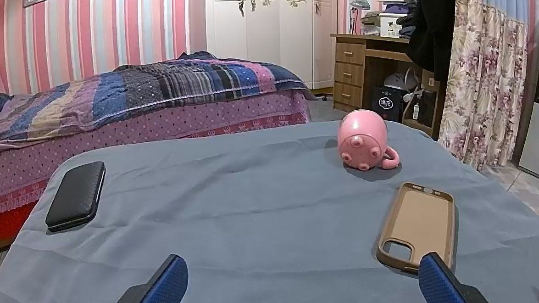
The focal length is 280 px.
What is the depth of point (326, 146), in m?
0.475
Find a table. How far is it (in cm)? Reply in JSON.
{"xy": [255, 253], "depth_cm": 26.1}
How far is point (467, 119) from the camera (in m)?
1.119
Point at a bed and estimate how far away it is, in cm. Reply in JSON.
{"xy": [118, 115], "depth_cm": 93.6}
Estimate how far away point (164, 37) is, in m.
2.531
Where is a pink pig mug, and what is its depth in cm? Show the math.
Location: (363, 148)
Edges: (350, 112), (374, 168)
Span in pixels = sqrt((374 - 350)^2 + (168 - 112)^2) = 61 px
True span: about 9.3 cm
Distance = focal length * true span / span in pixels = 280 * 9.3 / 61 = 42.7 cm
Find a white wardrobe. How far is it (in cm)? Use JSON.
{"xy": [264, 0], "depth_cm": 242.1}
